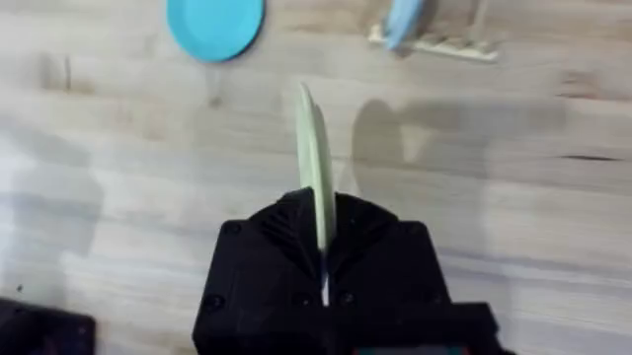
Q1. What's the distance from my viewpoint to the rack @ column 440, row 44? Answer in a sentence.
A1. The camera is 36.1 cm from the rack @ column 440, row 44.

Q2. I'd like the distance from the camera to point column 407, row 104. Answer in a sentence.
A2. Point column 407, row 104 sits about 38.9 cm away.

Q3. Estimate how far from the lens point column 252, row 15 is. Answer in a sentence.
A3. The camera is 39.9 cm from point column 252, row 15.

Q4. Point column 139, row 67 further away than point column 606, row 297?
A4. yes

